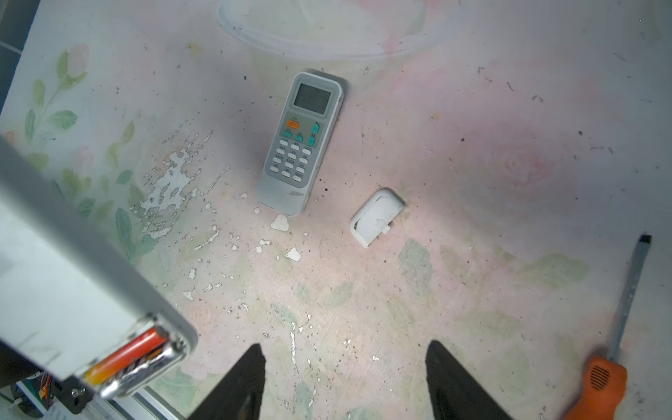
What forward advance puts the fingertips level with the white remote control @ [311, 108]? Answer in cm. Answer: 20.2cm in the pointing direction.
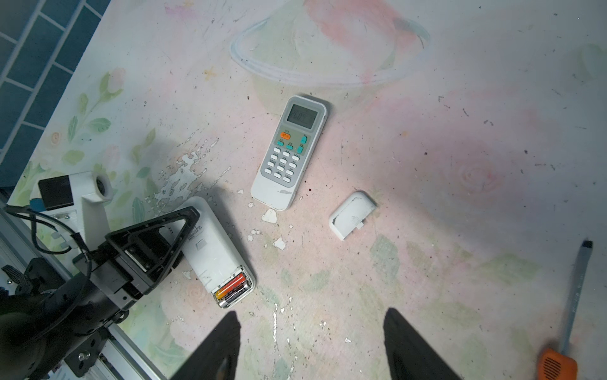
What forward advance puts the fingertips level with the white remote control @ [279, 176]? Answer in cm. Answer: 18.8cm in the pointing direction.
